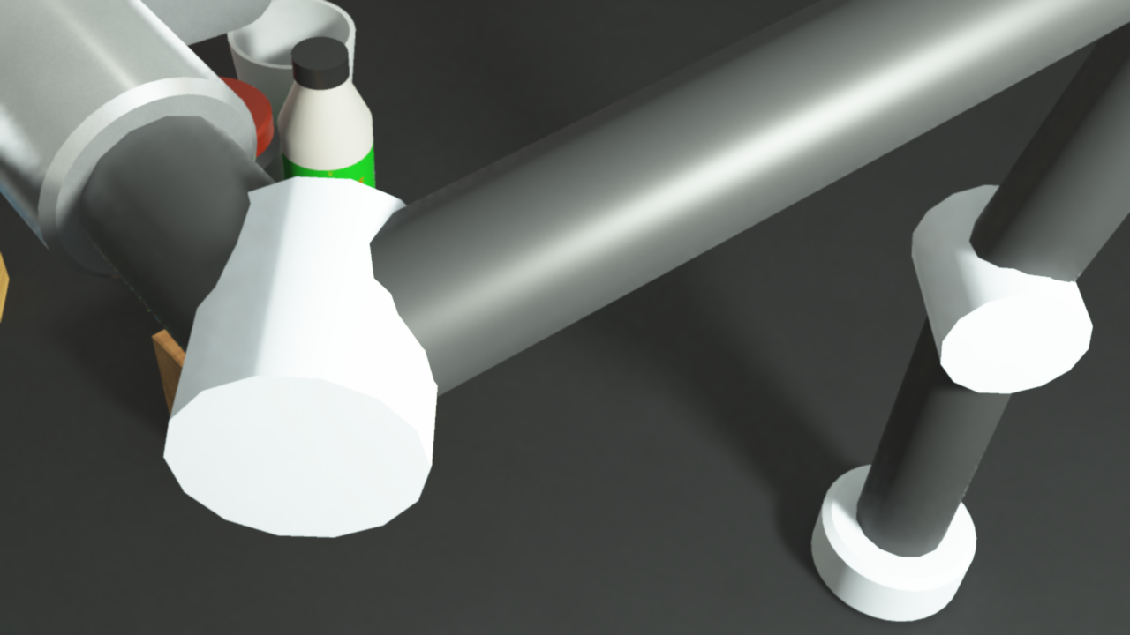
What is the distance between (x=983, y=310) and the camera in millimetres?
514

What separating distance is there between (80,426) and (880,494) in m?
0.412

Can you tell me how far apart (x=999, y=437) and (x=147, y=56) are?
555 millimetres

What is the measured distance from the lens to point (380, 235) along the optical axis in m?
0.311

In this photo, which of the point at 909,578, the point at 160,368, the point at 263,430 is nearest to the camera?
the point at 263,430

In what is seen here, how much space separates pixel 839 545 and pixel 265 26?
450 mm

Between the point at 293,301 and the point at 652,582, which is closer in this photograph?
the point at 293,301

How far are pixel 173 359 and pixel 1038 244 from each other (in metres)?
0.405

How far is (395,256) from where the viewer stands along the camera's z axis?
30.6 centimetres

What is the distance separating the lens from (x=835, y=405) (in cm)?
76.1

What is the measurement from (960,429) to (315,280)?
14.41 inches

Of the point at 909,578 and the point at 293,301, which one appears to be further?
the point at 909,578

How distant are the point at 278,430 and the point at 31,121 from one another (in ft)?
0.353

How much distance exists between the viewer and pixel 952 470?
1.972ft

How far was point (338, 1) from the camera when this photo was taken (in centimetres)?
100.4

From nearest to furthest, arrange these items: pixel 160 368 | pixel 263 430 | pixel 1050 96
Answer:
pixel 263 430, pixel 160 368, pixel 1050 96

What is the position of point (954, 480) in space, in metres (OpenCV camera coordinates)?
(0.174, 0.073, 0.607)

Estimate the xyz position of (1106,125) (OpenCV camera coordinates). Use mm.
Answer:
(187, -66, 470)

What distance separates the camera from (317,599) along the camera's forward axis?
65.3 cm

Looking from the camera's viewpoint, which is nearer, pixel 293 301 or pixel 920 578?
pixel 293 301

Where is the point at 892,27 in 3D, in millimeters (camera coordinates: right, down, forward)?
(82, -73, 341)

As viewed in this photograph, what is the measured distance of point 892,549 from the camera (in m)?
0.649

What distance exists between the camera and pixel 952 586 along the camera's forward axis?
2.141 ft
